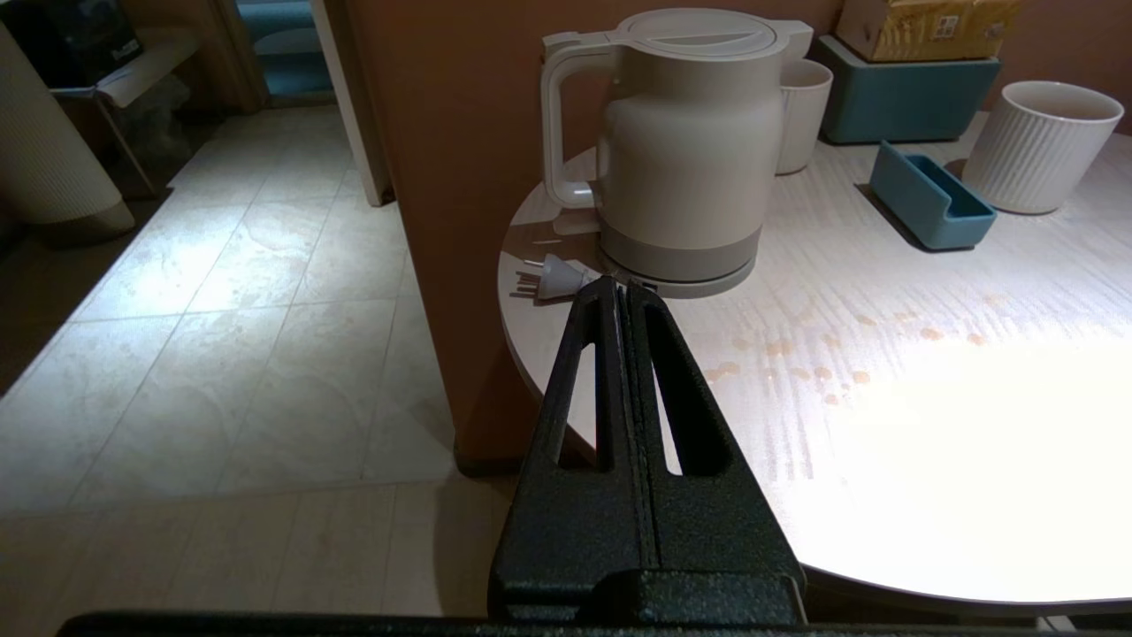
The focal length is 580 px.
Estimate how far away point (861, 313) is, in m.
0.465
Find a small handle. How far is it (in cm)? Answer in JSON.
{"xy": [576, 51], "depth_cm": 39.3}
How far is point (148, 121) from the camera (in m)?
2.075
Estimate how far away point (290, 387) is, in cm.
138.9
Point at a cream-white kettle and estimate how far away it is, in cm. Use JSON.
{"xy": [677, 193], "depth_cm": 42.1}
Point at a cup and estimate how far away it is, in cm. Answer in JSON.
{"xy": [1051, 122], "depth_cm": 50.8}
